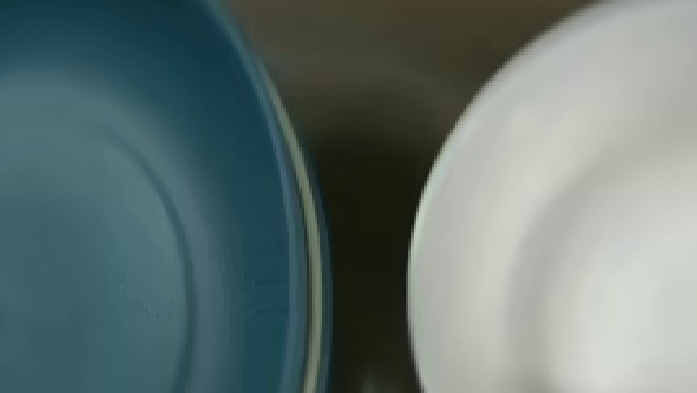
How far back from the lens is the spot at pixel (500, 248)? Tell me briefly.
About 203 millimetres.
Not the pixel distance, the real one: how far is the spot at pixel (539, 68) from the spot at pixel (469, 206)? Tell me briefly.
Approximately 33 millimetres.
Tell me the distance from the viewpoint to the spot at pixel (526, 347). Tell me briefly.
210 millimetres or so.
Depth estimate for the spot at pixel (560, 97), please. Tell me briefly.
Maybe 189 millimetres.
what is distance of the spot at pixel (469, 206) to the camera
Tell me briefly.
Depth: 190 millimetres.
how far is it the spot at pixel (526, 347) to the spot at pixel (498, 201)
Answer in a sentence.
It's about 40 millimetres.
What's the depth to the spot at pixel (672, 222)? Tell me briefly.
211 millimetres from the camera.
